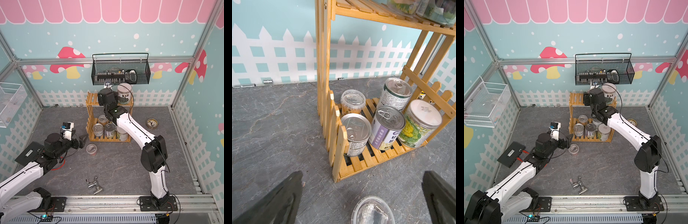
range to the jar at column 423, row 116 from gripper tips (inches): 10.1
